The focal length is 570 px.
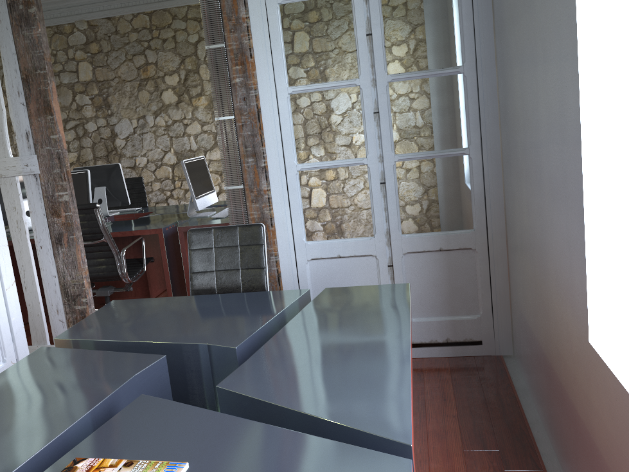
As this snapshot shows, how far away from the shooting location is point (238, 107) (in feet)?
10.4

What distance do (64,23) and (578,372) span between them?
20.9 feet

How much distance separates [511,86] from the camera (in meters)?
2.57

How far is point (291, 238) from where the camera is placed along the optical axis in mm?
3300

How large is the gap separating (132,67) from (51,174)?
123 inches

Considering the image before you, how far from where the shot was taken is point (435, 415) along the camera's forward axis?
8.88 ft

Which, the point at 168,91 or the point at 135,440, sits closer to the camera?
the point at 135,440

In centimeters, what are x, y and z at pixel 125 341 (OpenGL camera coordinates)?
(-73, -41, -223)

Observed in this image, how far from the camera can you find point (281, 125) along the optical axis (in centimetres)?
316

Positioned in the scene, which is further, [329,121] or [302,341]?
[329,121]

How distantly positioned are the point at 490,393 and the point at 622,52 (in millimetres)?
1837

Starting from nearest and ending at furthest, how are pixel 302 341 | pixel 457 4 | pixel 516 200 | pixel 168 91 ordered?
pixel 302 341, pixel 516 200, pixel 457 4, pixel 168 91

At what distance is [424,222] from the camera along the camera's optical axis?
317cm

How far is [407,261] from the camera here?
10.6 ft

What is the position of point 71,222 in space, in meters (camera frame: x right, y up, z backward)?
(-1.53, 0.08, -3.60)

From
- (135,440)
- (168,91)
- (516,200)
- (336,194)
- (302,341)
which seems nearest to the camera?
(135,440)

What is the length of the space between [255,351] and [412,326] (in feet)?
4.53

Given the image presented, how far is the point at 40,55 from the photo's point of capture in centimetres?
339

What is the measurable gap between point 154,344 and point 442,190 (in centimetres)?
174

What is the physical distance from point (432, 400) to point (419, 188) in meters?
1.11

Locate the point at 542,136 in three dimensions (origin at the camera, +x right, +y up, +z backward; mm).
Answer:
(829, 363, -2051)

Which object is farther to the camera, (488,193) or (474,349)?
(474,349)

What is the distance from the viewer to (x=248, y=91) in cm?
315
